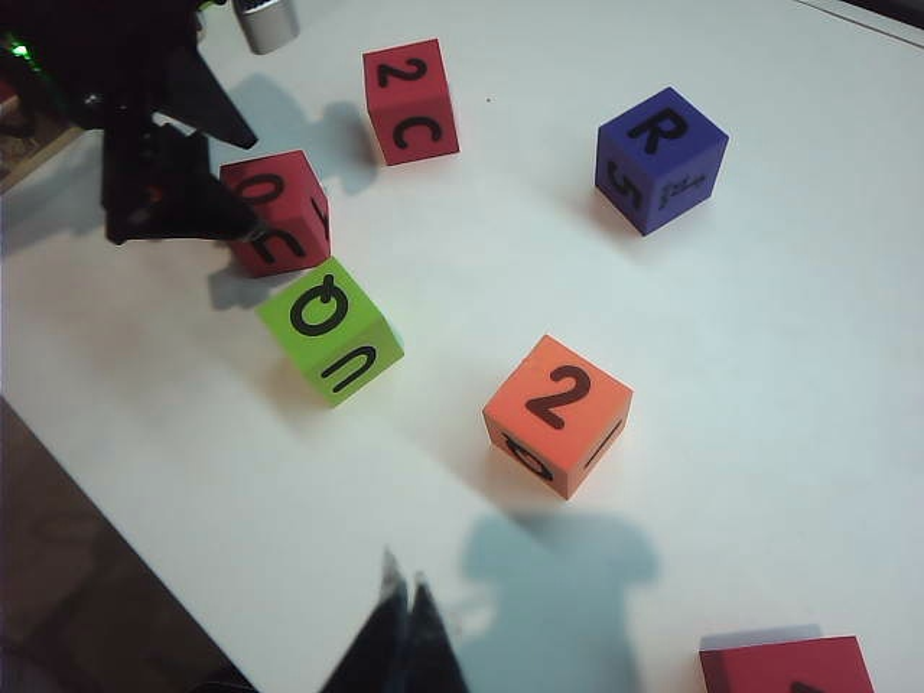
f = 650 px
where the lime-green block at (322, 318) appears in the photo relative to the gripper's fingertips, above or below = Above
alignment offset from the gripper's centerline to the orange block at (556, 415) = Right: 1.8 inches and down: 4.1 inches
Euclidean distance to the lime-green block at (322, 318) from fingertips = 10.2 inches
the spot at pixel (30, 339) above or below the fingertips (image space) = Above
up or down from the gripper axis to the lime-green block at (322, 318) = Down
